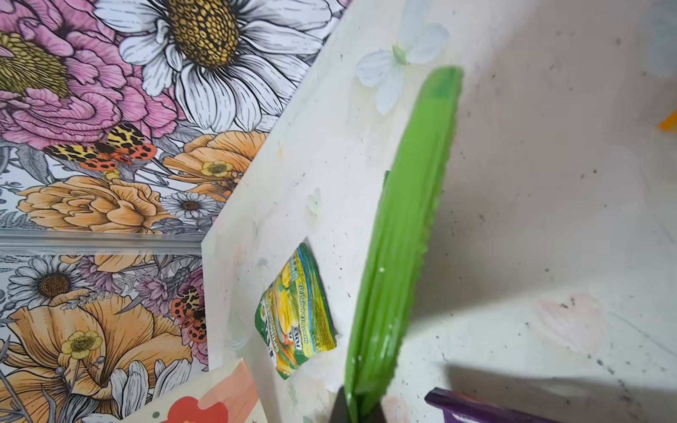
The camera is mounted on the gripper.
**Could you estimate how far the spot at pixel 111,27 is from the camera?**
367 mm.

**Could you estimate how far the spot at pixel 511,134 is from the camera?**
195 mm.

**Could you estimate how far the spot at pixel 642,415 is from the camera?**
128 mm.

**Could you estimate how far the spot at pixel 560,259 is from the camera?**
164 mm.

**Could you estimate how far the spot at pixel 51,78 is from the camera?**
406 mm.

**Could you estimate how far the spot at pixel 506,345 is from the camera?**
182 mm.

